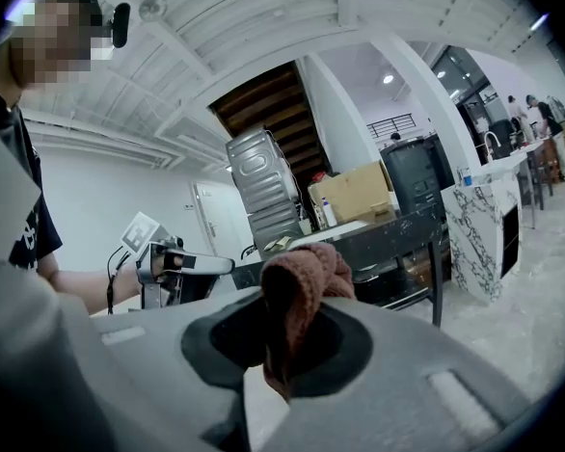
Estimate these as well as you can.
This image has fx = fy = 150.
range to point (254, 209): 142.8 centimeters.
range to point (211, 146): 223.3 centimeters.
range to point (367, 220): 73.6 centimeters.
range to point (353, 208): 102.0 centimeters.
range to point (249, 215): 144.8 centimeters.
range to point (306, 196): 266.3 centimeters.
